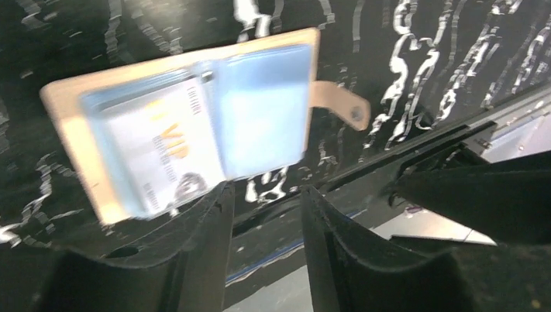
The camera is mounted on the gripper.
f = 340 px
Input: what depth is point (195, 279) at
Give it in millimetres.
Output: 78 millimetres
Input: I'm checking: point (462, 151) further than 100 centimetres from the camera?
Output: no
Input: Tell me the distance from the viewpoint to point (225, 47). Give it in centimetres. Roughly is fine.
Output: 19 centimetres
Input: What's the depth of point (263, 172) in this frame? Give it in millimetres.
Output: 261 millimetres
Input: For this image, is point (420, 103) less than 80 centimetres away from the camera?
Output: yes
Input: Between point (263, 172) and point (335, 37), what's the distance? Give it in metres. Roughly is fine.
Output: 0.11 metres
